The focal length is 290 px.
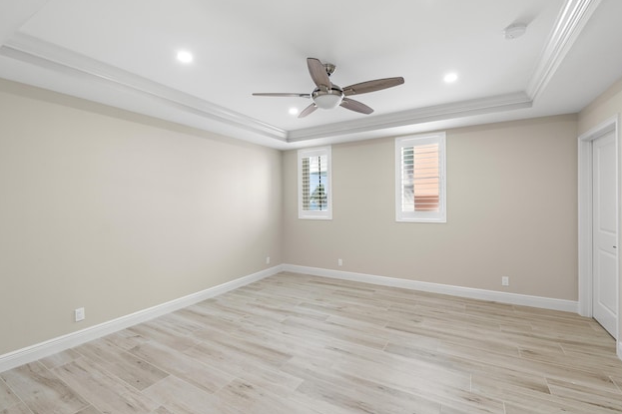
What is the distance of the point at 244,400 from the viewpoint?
213cm

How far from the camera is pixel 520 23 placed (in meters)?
2.13

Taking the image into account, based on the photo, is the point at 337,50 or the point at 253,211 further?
the point at 253,211

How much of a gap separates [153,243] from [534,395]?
4.08 m

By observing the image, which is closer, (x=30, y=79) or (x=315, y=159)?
(x=30, y=79)

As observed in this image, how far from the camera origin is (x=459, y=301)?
4.14 m

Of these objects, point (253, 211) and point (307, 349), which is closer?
point (307, 349)

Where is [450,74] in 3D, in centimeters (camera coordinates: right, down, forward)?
(143, -135, 298)

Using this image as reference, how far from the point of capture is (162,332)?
10.7 feet

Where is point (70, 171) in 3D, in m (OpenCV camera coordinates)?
(-2.45, -0.36, 2.96)

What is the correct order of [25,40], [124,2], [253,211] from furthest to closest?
[253,211] → [25,40] → [124,2]

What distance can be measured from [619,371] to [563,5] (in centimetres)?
286

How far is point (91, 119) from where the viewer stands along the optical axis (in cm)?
311

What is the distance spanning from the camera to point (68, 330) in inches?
115

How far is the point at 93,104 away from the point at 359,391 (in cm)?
381

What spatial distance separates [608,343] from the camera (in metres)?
2.88

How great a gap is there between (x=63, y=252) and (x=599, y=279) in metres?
5.83

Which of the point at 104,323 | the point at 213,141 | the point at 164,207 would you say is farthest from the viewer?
the point at 213,141

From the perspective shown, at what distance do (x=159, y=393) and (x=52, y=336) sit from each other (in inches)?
58.2

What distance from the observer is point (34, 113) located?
2.71 meters

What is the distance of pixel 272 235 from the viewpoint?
5830 mm

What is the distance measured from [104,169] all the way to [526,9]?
4.05 meters

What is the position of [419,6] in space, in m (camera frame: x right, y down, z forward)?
(0.73, -1.34, 1.96)
